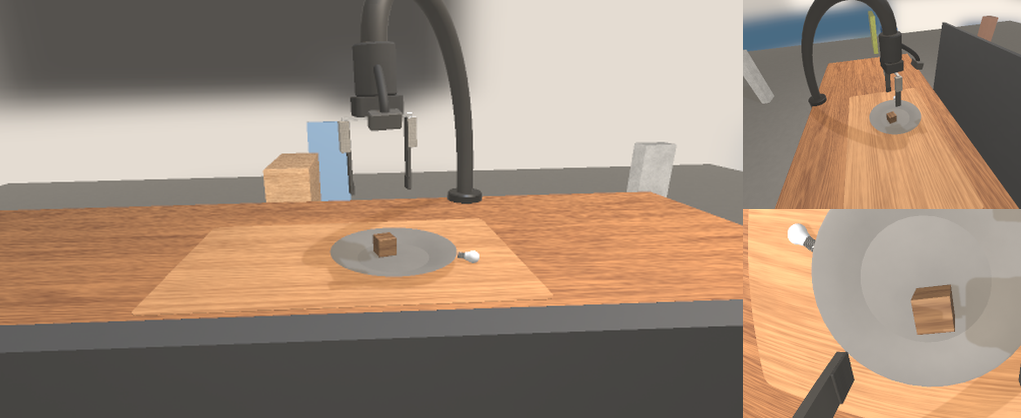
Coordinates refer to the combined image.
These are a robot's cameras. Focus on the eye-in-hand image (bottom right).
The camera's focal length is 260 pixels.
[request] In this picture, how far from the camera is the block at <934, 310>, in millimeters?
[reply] Approximately 212 millimeters
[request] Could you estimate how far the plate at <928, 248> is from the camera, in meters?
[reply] Approximately 0.224 meters
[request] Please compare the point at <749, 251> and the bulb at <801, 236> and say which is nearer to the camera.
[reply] The bulb at <801, 236>
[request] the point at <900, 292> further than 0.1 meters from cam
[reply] Yep
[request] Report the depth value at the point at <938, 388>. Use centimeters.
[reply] Approximately 29.1 centimeters
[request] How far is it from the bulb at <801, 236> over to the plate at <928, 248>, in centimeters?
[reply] Approximately 12.5 centimeters
